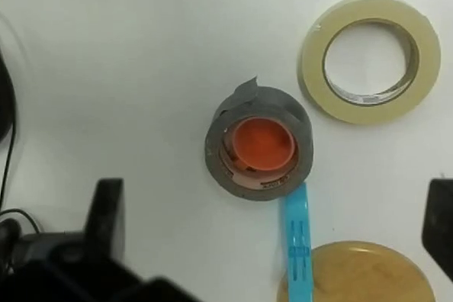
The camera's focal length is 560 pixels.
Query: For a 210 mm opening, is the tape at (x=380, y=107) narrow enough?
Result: yes
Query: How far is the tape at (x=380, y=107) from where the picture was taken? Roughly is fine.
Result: 526 mm
